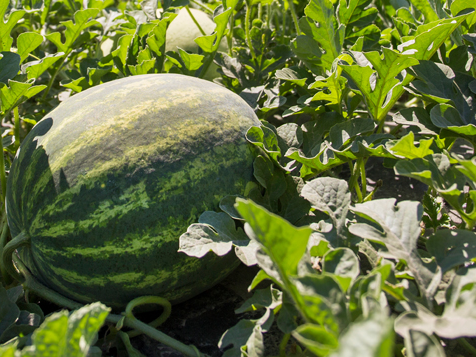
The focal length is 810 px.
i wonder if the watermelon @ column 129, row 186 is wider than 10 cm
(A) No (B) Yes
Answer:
(B) Yes
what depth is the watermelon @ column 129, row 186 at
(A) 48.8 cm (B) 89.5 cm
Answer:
(B) 89.5 cm
